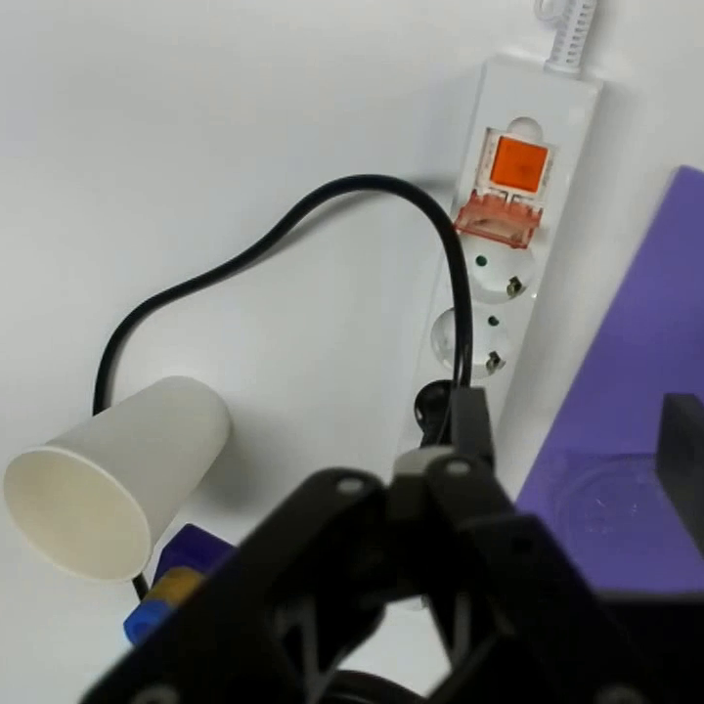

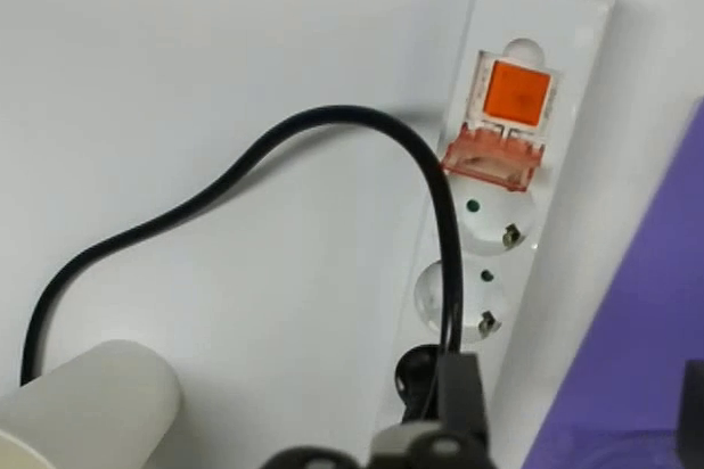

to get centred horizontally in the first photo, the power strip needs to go left.
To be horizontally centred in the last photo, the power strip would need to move left.
